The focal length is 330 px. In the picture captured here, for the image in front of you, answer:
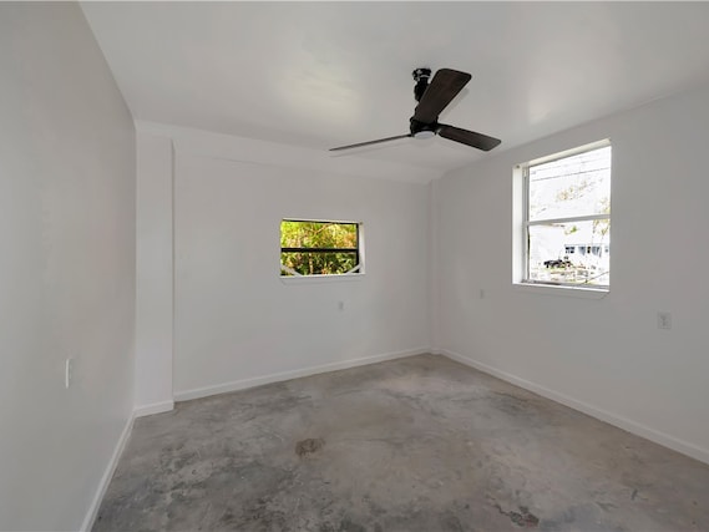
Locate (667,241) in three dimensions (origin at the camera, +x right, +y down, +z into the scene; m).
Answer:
(2.29, -0.18, 2.32)

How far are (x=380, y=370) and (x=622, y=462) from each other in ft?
7.94

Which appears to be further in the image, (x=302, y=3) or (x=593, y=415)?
(x=593, y=415)

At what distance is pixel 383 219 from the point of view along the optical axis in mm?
4404

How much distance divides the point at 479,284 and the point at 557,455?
2064 mm

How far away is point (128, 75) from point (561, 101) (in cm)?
305

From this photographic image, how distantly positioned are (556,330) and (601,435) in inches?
36.6

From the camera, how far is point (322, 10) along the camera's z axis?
1617 millimetres

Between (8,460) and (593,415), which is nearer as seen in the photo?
(8,460)

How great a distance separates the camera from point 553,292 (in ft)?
10.2

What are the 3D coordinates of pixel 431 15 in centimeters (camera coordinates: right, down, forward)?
(38, -123, 162)

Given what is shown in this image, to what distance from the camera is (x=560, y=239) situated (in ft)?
10.6

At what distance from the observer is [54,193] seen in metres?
1.43

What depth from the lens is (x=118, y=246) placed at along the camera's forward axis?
244cm

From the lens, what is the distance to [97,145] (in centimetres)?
199

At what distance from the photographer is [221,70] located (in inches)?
85.5

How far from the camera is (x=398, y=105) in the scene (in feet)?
8.49

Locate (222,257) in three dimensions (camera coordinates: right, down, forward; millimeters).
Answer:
(-1338, -89, 3488)

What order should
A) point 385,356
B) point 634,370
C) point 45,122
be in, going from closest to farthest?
point 45,122 → point 634,370 → point 385,356

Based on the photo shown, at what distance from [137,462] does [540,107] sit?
12.8 ft

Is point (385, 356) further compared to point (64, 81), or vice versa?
point (385, 356)

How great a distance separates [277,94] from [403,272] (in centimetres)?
278

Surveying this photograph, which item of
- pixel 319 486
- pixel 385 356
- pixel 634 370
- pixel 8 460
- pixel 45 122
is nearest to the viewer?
pixel 8 460
